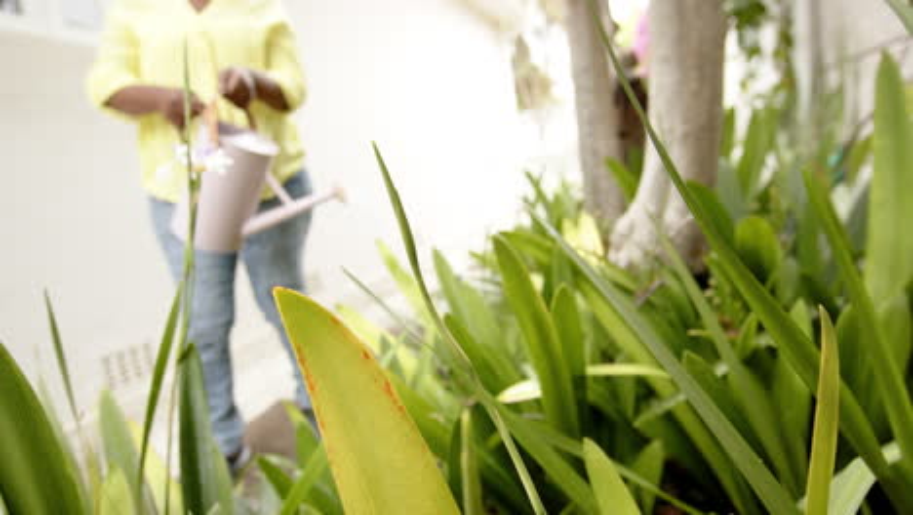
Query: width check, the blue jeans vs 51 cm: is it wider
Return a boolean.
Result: False
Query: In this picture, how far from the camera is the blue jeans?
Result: About 173 cm
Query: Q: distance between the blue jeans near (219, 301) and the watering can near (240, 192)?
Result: About 36 cm
